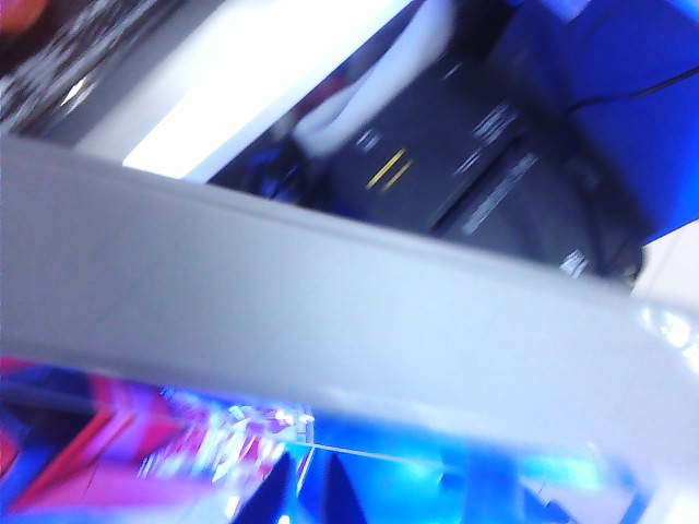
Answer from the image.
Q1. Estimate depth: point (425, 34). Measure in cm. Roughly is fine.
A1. 71 cm

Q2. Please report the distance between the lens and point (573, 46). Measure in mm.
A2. 671 mm

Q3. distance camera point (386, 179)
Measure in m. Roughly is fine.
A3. 0.69 m

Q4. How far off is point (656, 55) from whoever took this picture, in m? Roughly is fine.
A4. 0.61 m

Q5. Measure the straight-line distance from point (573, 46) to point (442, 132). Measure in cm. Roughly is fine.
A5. 20 cm

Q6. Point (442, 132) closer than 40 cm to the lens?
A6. no

